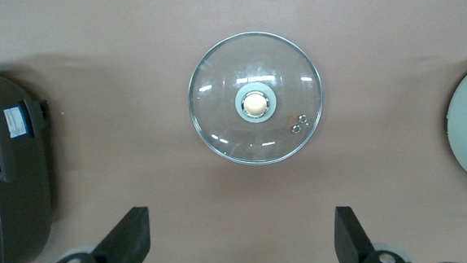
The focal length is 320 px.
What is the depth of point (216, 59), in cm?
56.0
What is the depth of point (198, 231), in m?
0.598
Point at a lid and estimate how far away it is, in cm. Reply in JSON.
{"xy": [255, 95], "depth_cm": 51.0}
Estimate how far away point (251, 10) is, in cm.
55.1
